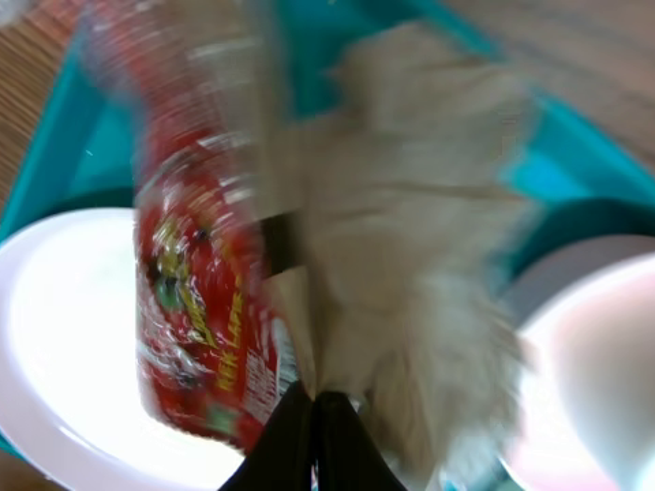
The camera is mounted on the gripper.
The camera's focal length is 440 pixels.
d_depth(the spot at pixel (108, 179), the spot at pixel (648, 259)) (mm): 49
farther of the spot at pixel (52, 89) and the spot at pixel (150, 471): spot at pixel (150, 471)
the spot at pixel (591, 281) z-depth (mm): 147
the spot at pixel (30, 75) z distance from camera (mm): 180
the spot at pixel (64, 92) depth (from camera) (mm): 164
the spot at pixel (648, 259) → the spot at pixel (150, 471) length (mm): 265
